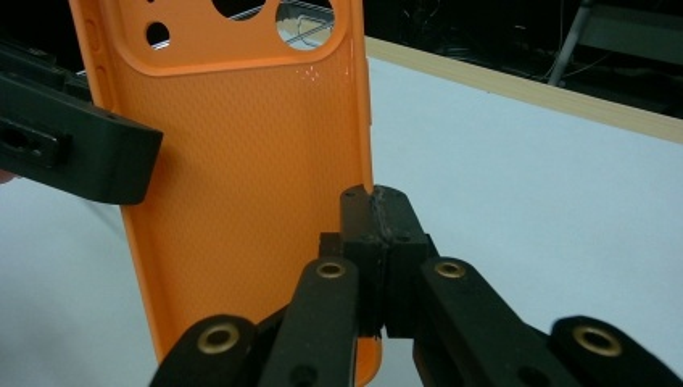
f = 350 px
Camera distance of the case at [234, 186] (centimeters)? 9.4 cm.
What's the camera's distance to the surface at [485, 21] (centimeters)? 170.0 cm.
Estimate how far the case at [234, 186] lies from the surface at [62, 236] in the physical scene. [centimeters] 24.3 cm.
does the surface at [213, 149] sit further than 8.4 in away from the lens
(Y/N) N.
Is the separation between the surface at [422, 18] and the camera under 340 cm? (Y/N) Y.
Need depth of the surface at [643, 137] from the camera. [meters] 0.315 m.
